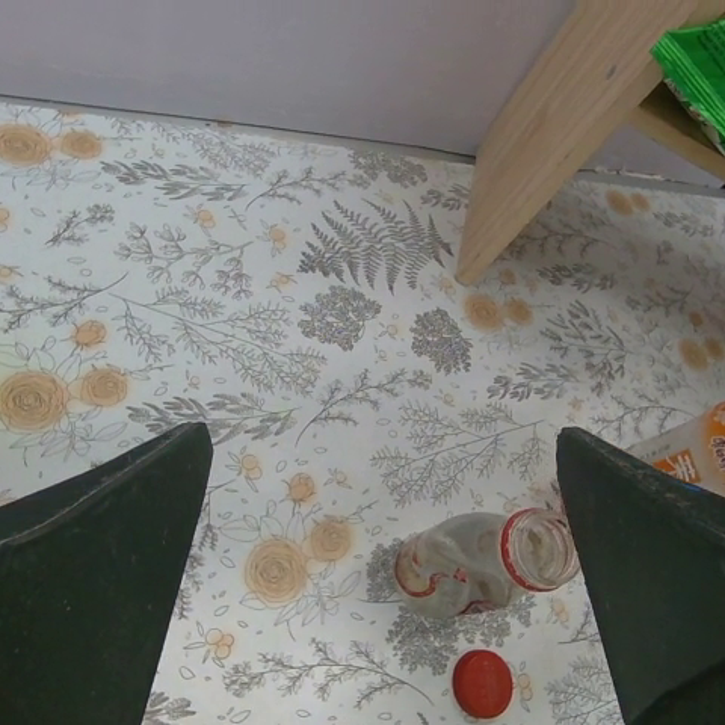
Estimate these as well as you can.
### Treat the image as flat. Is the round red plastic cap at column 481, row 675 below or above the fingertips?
below

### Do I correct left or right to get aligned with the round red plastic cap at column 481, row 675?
right

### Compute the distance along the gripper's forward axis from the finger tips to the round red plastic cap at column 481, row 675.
~0.9 cm

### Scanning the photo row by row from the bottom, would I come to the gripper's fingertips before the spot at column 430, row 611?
no

